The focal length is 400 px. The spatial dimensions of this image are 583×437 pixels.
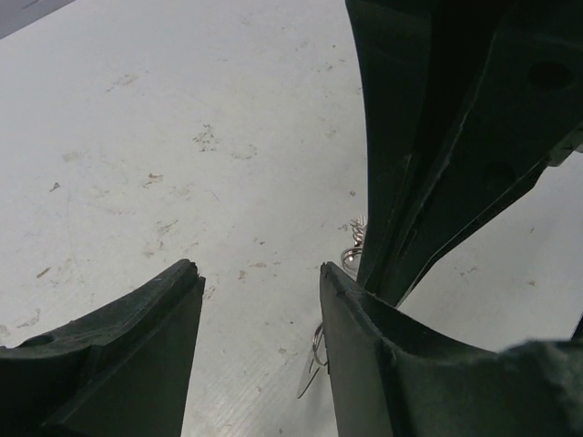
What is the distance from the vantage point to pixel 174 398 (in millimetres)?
107

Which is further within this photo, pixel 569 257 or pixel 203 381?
pixel 569 257

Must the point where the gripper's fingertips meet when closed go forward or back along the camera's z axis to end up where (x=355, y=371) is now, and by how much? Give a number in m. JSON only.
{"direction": "back", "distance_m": 0.069}

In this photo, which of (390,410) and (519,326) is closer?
(390,410)

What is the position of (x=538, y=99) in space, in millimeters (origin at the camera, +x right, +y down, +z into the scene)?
(50, -24, 82)

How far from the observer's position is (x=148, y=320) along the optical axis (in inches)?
3.43

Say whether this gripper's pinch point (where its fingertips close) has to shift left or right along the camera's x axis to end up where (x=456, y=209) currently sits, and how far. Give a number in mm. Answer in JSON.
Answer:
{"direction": "right", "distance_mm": 61}

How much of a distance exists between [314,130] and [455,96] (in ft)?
0.993

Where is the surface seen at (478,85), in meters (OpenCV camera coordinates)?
(0.041, -0.029, 0.089)

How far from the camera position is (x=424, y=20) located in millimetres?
85

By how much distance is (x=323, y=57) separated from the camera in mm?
466

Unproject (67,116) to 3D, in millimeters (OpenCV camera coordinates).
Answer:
(-245, -111, 418)

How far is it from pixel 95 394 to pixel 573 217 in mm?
391

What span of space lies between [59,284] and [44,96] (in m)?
0.251

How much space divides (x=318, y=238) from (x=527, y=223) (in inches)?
6.95

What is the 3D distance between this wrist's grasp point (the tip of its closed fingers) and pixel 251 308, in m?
0.160

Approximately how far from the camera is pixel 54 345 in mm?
67

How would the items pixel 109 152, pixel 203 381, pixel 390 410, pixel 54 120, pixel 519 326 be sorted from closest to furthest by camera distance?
1. pixel 390 410
2. pixel 203 381
3. pixel 519 326
4. pixel 109 152
5. pixel 54 120

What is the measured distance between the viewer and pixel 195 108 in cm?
42.2

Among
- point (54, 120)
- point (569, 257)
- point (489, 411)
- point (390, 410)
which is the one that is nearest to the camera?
point (489, 411)

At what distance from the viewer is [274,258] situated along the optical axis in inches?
12.74

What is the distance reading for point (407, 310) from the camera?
11.76 inches

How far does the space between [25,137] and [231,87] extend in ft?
0.747

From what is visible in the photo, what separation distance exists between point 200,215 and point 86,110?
0.203 metres

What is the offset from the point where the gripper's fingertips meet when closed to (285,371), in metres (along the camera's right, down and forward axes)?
(0.009, 0.089, 0.126)

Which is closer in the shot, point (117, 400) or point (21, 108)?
point (117, 400)

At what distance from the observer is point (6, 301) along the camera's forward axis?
303 mm
